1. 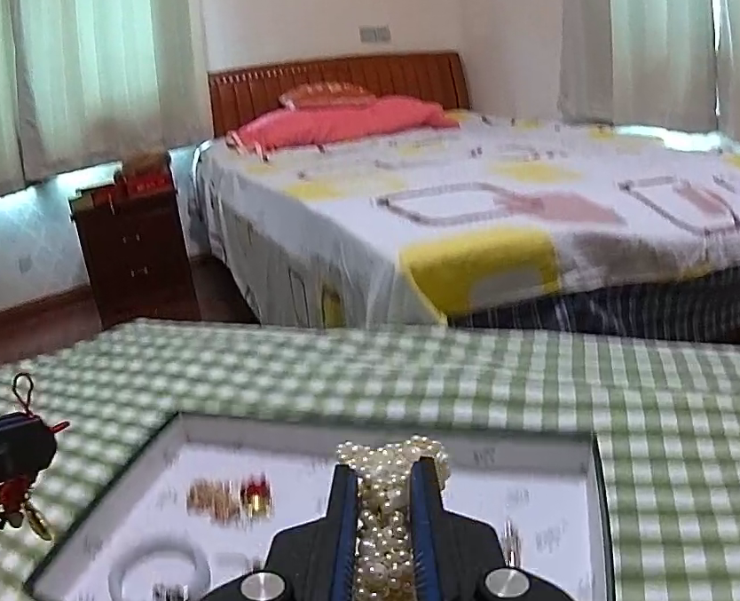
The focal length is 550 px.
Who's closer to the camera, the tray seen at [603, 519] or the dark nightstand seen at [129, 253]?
the tray
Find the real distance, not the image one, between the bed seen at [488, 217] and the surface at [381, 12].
2.36 m
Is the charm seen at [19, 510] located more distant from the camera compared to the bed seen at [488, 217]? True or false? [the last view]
false
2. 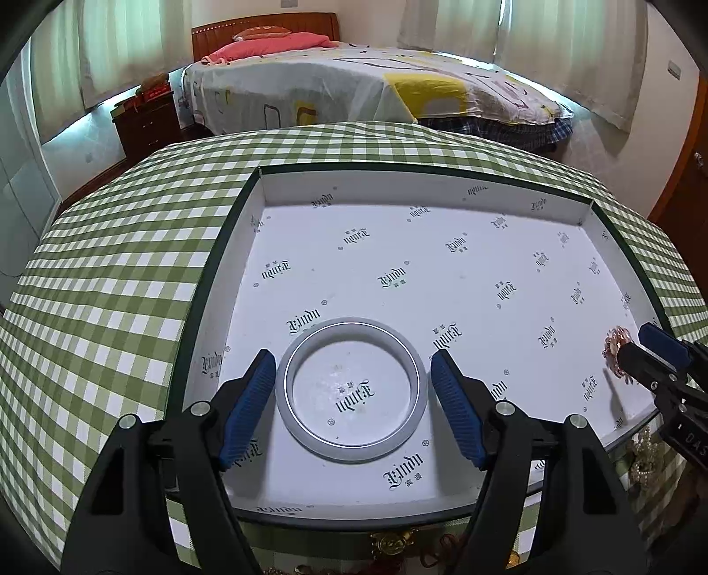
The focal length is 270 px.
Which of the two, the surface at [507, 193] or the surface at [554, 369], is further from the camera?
the surface at [507, 193]
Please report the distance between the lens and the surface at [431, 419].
0.11 m
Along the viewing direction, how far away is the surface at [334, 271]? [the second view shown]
0.17 m
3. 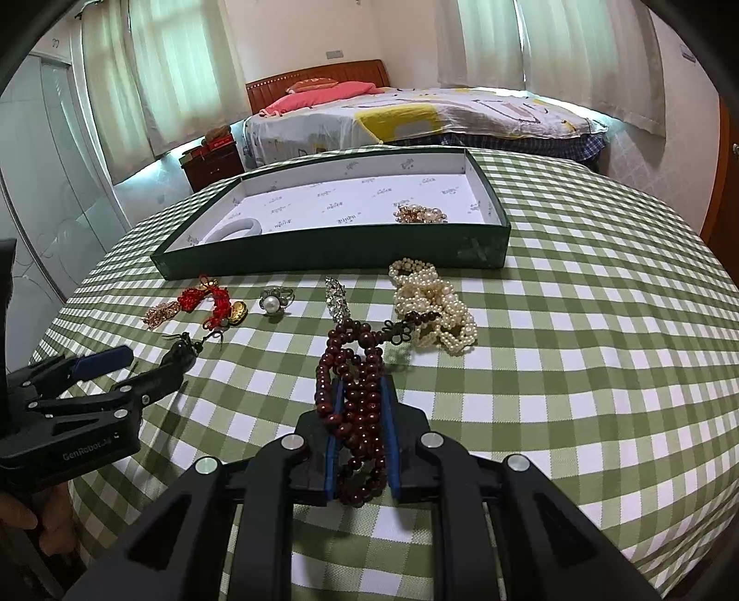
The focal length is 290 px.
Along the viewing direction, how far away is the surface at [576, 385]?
0.11 m
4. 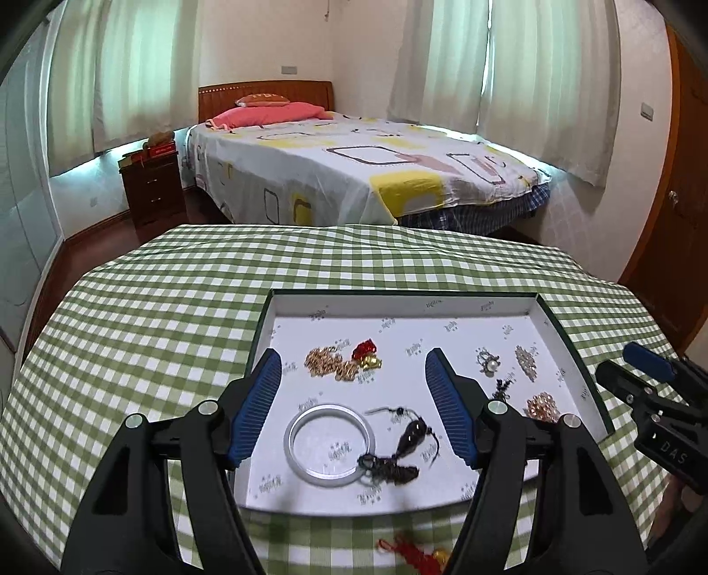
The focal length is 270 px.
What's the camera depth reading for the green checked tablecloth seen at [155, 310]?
0.28 m
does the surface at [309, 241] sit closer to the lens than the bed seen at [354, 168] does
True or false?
true
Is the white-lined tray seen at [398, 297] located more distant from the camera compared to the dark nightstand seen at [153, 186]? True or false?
false
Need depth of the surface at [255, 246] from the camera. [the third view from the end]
0.18 m
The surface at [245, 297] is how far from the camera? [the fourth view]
0.32 m
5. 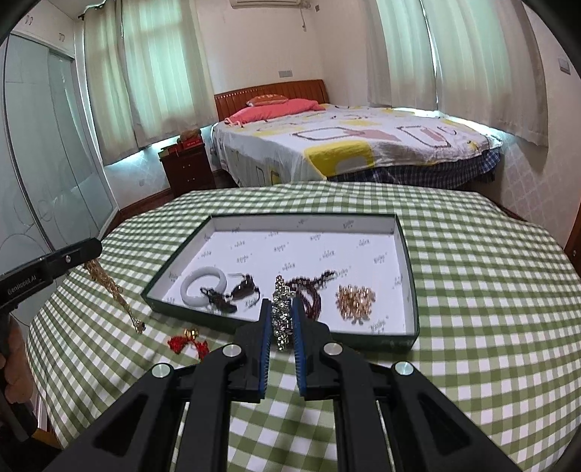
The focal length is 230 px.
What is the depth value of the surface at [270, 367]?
0.20 m
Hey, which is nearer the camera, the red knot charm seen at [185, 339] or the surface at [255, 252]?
the red knot charm seen at [185, 339]
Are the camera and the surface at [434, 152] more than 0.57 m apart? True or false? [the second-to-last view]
true
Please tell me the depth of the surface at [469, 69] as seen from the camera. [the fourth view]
1.23 m
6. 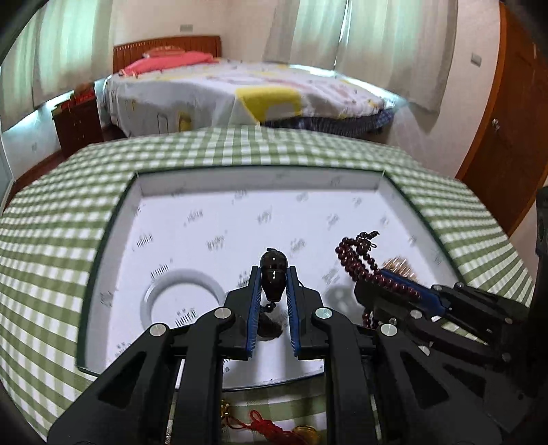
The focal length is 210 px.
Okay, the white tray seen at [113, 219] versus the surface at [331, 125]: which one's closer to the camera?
the white tray seen at [113, 219]
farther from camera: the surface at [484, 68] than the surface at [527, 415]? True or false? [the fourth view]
true
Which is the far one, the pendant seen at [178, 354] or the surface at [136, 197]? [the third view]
the surface at [136, 197]
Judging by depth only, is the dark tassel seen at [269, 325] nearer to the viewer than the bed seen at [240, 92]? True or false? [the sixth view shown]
true
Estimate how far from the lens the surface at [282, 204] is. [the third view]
0.33 m
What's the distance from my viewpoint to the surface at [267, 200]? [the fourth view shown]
0.80 m
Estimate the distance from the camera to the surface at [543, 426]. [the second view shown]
0.06 m
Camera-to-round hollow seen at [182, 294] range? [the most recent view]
0.15 m
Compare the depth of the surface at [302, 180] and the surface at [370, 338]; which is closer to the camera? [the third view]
the surface at [370, 338]
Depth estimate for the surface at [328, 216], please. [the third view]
0.28 m
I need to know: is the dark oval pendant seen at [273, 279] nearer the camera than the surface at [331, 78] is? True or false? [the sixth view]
true
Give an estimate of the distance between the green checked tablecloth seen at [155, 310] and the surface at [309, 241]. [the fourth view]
0.25 m
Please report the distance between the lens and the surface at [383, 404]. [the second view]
0.12 m
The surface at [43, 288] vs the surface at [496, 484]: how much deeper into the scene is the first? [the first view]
1.97 m
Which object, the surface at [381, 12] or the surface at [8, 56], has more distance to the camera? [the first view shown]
the surface at [381, 12]
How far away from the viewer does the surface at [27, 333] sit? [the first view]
2.13 m
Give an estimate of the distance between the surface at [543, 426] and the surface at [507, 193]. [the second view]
0.20 m
